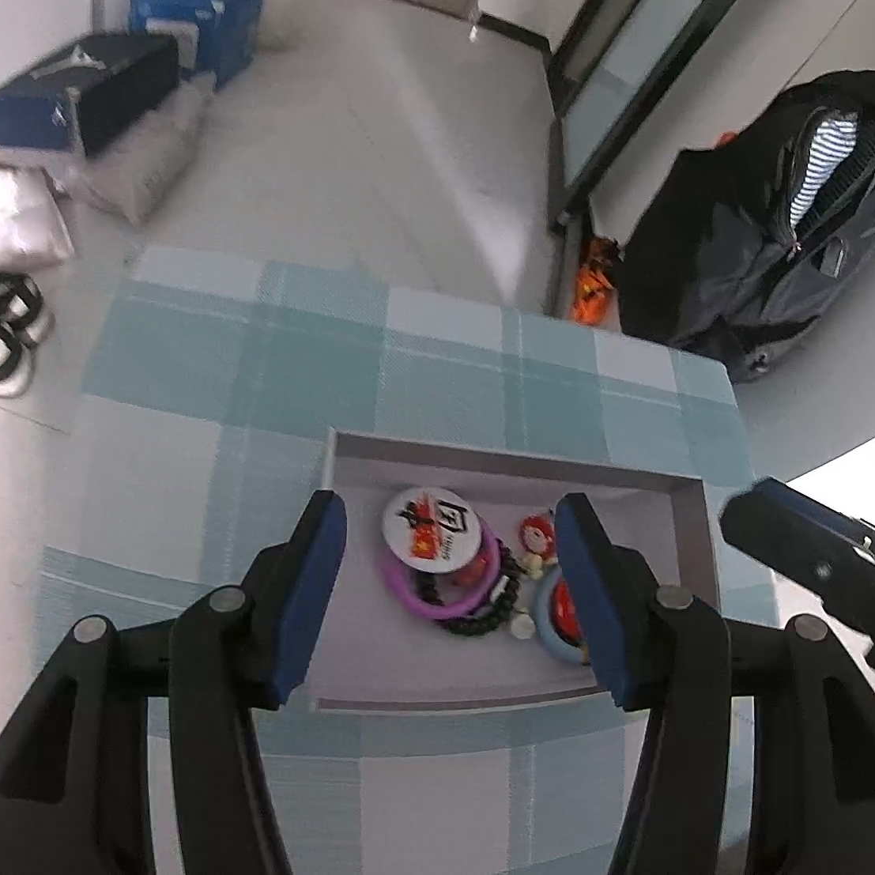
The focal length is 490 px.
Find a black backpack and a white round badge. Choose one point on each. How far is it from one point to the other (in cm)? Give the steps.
Black backpack: at (718, 277), depth ≈ 43.4 cm
White round badge: at (432, 530), depth ≈ 19.9 cm
Gap across the image ≈ 33.1 cm
Depth gap = 43.4 − 19.9 = 23.5 cm
Distance = √(gap across the image² + depth gap²) = √(33.1² + 23.5²) = 40.6 cm
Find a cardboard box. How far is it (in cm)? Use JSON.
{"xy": [200, 2], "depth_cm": 72.4}
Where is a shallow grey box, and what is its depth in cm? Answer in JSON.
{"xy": [379, 658], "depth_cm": 18.3}
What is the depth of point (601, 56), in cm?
111.8
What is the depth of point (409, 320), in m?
0.273
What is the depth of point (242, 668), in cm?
6.0
